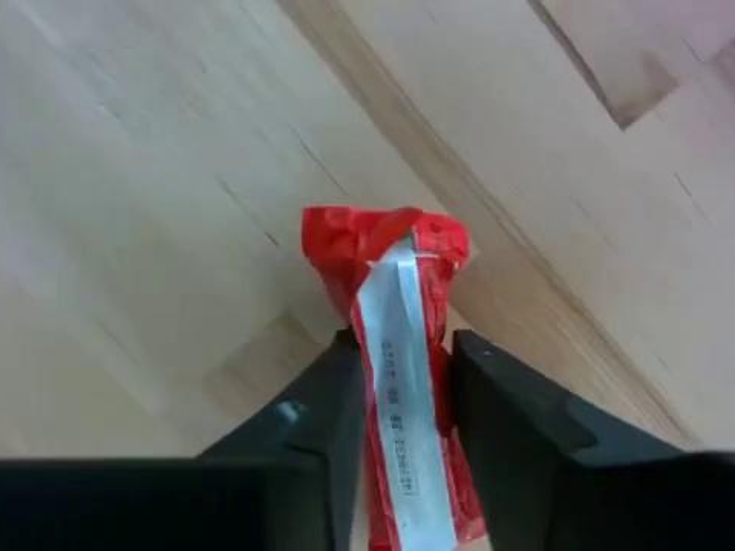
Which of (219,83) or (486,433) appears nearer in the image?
(486,433)

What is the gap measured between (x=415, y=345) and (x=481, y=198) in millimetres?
45

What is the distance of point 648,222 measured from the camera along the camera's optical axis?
0.403 ft

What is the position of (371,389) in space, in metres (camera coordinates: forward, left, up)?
(0.097, -0.001, -0.022)

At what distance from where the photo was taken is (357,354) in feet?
0.30

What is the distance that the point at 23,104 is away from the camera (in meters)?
0.12

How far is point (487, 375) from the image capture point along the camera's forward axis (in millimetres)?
83

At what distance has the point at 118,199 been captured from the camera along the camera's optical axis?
0.12 meters

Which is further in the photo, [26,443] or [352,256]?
[26,443]

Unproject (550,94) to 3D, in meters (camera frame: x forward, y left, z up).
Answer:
(0.118, -0.044, 0.043)

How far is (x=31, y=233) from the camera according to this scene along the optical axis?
0.391 feet

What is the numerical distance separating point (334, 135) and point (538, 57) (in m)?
0.05

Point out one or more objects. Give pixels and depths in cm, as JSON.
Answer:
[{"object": "red bar", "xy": [389, 312], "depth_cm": 9.5}]

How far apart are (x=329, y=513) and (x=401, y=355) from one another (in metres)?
0.04

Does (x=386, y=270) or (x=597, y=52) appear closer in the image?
(x=386, y=270)

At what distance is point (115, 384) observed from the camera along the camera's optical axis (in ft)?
0.41

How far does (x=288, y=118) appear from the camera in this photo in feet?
0.38

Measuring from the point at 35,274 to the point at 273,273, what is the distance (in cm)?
5.8
